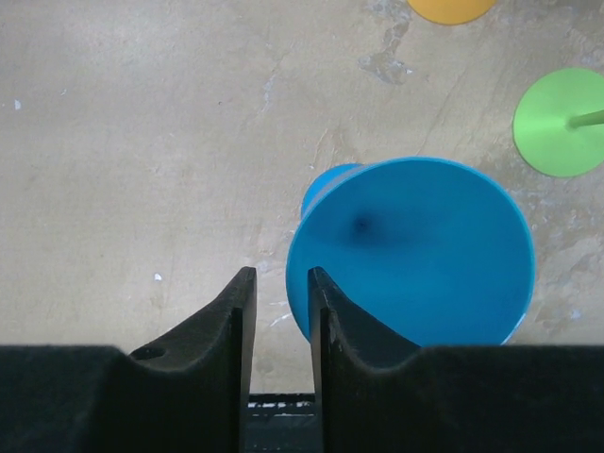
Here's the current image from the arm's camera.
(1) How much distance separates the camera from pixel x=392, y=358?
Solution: Close to 7.0 cm.
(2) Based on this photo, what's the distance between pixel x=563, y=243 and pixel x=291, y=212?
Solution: My estimate is 20.2 cm.
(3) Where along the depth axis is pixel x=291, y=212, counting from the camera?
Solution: Maybe 30.5 cm.
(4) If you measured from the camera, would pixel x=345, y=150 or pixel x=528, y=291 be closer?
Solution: Pixel x=528, y=291, it seems.
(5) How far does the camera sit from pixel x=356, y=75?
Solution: Pixel x=356, y=75 sits about 29.2 cm away.
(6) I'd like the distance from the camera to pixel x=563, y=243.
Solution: 30.6 cm or so.
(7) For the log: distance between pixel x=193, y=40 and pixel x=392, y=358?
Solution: Just about 28.4 cm.
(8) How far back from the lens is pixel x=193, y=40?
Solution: Looks like 29.0 cm.
